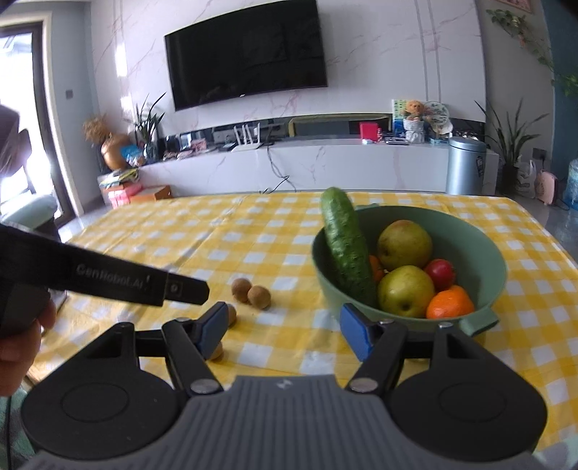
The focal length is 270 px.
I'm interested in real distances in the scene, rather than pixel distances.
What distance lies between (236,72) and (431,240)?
1882mm

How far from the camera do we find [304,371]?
0.744 ft

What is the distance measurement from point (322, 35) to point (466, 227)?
6.102 ft

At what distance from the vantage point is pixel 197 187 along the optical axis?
6.568ft

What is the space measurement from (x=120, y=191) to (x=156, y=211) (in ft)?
5.708

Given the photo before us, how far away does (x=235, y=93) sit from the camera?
1.733 metres

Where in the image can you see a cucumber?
(346, 253)

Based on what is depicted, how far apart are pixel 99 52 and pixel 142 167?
1.511 meters

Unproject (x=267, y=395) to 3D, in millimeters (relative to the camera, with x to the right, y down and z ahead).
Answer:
(-4, 33, 53)

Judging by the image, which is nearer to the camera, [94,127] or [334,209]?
[334,209]

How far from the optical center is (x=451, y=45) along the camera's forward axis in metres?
1.241

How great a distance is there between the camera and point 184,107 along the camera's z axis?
6.084ft

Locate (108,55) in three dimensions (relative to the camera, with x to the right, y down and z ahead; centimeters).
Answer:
(-175.6, -187.1, 176.2)

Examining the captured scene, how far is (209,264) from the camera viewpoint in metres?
0.404

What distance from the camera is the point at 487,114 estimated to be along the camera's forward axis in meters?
1.414

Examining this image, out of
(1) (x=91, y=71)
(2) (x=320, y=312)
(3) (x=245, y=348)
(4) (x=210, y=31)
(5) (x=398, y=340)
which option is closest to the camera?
(5) (x=398, y=340)

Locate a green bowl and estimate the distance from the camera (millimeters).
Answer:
[495,267], 206 millimeters

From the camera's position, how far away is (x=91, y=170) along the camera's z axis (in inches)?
89.06

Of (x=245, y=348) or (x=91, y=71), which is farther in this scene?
(x=91, y=71)
